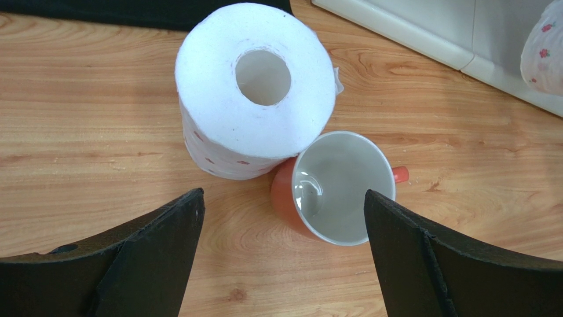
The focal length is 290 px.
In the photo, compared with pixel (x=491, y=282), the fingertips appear higher.
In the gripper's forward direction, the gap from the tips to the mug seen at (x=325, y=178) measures 9 centimeters.
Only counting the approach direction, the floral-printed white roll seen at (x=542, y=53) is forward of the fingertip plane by 20 centimeters.
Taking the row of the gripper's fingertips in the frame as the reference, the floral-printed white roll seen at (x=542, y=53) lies above it.
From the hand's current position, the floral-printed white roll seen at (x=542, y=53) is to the right.
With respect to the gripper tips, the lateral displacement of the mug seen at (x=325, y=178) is 4 centimeters right.
